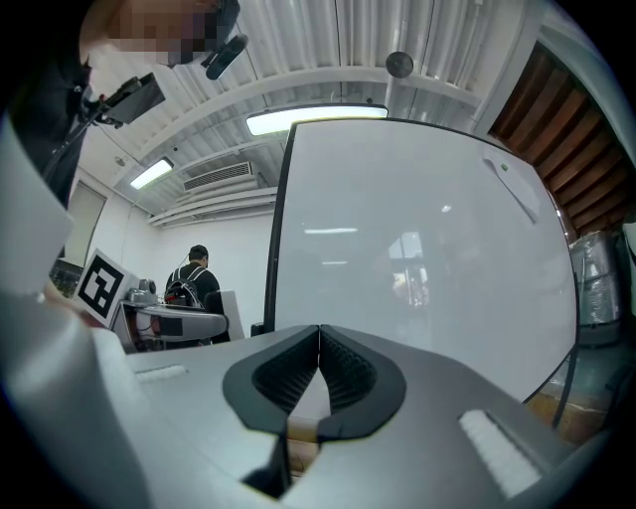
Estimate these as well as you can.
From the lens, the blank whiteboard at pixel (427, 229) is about 25.8 cm away.
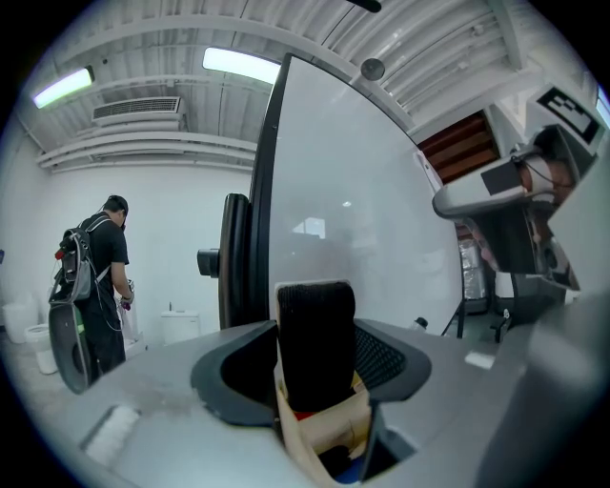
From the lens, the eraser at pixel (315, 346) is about 9.0 cm away.
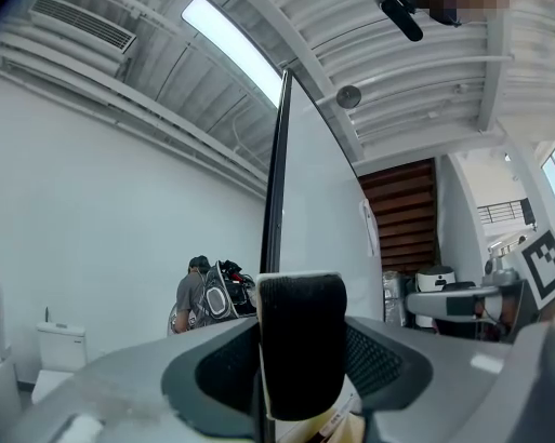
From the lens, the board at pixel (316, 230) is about 28.1 cm away.
